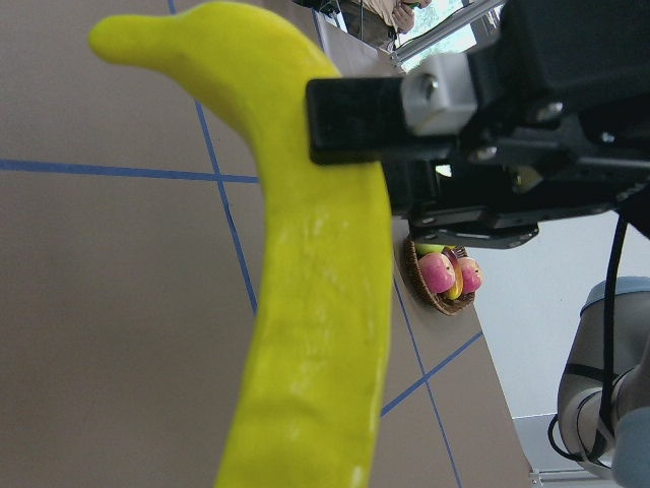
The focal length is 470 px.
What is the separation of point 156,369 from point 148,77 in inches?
13.95

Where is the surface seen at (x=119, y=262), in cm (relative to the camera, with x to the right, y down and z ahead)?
(-20.8, 1.7, 47.7)

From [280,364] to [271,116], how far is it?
0.083 metres

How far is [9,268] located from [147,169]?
19.1 cm

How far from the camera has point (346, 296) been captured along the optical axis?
13.8 centimetres

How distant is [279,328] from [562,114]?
0.318 feet

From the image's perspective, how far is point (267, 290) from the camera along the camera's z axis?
141 mm

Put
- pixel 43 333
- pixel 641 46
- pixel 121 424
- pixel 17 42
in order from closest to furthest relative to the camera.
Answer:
pixel 641 46 → pixel 43 333 → pixel 121 424 → pixel 17 42

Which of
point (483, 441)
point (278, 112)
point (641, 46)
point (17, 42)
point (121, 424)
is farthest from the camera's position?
point (483, 441)

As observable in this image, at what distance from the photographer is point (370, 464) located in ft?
0.430

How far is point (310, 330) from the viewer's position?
135 millimetres

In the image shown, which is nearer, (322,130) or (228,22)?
(322,130)

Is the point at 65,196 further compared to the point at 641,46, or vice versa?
the point at 65,196

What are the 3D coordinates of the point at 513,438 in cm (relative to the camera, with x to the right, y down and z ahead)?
(47.9, 49.0, 119.7)

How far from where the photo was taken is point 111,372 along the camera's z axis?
437 millimetres

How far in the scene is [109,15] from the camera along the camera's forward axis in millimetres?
563

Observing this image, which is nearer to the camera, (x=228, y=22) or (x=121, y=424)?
(x=228, y=22)

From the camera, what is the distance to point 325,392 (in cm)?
13.1

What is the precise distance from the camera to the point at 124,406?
1.433 ft

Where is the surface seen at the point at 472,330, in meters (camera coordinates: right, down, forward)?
(0.373, 0.214, 1.190)

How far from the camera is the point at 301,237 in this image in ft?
0.466

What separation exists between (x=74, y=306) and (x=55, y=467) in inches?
5.25

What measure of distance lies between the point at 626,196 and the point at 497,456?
107.4cm
